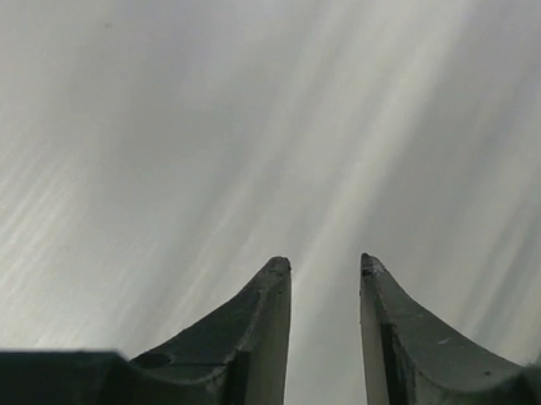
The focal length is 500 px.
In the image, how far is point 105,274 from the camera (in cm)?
19.3

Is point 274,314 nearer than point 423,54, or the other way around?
point 274,314

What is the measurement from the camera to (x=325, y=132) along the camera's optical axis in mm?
203

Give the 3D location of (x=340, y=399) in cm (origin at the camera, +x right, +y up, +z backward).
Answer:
(3.2, -8.9, -22.2)

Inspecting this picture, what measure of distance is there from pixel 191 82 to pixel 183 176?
35mm

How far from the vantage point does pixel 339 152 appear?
0.205 m

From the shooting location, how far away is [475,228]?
22.4 centimetres

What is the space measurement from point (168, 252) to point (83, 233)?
0.101 ft

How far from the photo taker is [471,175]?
220 millimetres

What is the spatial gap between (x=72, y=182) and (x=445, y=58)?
0.158 metres

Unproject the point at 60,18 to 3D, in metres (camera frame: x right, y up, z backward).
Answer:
(-0.071, 0.063, -0.178)

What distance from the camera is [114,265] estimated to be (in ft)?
0.635

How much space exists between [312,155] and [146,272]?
0.261 ft

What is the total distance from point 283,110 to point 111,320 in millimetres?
104

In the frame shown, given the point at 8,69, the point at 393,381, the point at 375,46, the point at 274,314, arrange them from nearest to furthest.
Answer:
the point at 393,381, the point at 274,314, the point at 8,69, the point at 375,46

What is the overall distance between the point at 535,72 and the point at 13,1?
212 mm

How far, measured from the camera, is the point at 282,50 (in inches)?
7.67

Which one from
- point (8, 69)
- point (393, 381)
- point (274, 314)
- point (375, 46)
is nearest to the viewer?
point (393, 381)

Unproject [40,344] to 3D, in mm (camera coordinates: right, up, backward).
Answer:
(-84, -52, -192)

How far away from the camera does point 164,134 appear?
7.50 inches

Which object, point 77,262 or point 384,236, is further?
point 384,236

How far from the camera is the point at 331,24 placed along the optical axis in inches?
7.77
